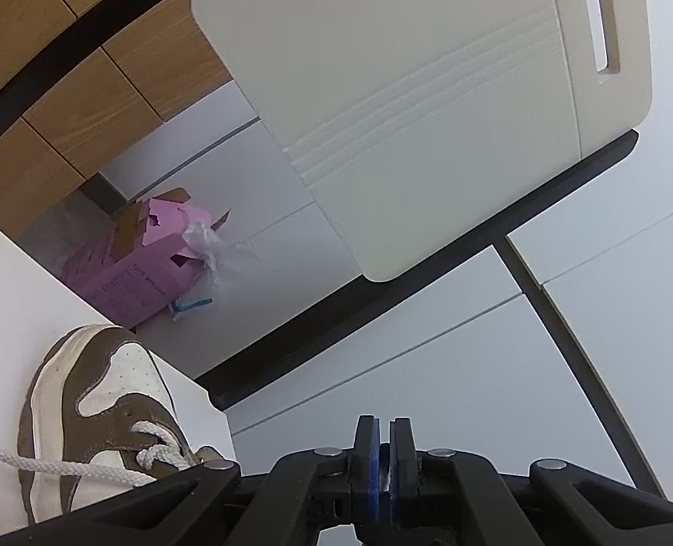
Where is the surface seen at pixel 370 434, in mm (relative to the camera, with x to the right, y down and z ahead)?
(8, 42, 126)

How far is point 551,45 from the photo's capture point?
33.7 cm

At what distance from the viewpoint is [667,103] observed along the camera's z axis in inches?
27.84

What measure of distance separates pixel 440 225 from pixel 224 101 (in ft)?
2.83

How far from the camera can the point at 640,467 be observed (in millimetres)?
463

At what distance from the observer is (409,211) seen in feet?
1.31

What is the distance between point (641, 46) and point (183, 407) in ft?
1.71

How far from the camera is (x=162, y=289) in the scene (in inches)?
33.68

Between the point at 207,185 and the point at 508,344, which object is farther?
the point at 207,185

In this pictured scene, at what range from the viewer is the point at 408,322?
69.5 centimetres

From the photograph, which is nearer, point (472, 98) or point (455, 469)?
point (455, 469)

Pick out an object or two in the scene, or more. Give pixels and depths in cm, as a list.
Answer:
- pink carton (143,271): 82.8 cm

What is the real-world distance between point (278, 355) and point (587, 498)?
0.39m

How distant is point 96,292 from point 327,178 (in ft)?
2.17

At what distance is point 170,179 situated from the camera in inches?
45.83

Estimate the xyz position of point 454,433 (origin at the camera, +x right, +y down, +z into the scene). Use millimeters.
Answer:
(144, 198, 584)

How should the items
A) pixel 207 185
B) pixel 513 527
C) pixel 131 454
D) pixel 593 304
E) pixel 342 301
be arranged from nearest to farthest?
pixel 513 527
pixel 131 454
pixel 342 301
pixel 593 304
pixel 207 185

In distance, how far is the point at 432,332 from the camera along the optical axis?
26.43 inches
